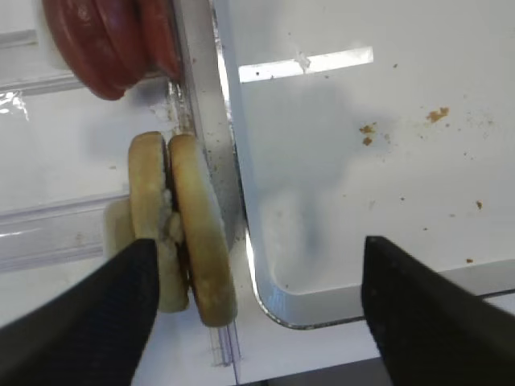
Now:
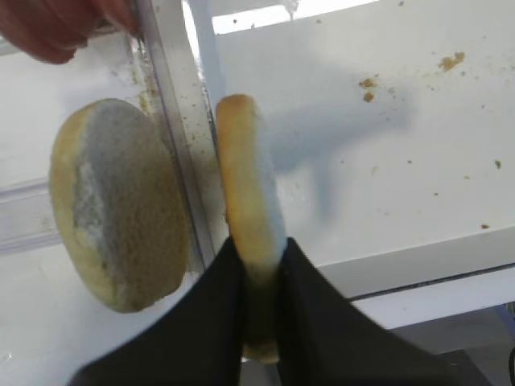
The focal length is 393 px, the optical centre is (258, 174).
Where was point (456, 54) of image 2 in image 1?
[441, 109]
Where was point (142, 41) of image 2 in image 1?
[178, 85]
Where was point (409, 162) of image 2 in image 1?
[402, 199]
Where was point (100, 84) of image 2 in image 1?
[140, 119]
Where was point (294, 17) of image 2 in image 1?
[307, 72]
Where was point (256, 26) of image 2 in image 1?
[274, 77]
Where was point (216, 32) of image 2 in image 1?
[241, 81]
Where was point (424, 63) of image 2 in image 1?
[414, 115]
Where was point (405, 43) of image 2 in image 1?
[399, 98]
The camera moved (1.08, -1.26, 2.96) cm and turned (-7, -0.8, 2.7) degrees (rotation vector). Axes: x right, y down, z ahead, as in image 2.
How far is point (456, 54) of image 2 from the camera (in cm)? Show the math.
Match in image 1: (441, 109)
Lens distortion: small
With the camera's turn undone = (441, 109) rotated by (7, 0.8, -2.7) degrees = (449, 49)
Disparity in x = 449 - 456 = -7 px, too small to triangulate
Depth by eye: about 20.6 cm
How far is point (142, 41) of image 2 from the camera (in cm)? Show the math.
Match in image 1: (178, 85)
Lens distortion: small
With the camera's turn undone = (178, 85) rotated by (7, 0.8, -2.7) degrees = (176, 37)
Disparity in x = 176 - 142 = 34 px
Pixels from centre = 176 - 258 = -82 px
Depth = (focal length * move right - pixels from centre * move ahead) / disparity = (393 * 1.08 - (-82) * 2.96) / 34 = (424.44 - (-242.72)) / 34 = 667.16 / 34 = 19.6 cm
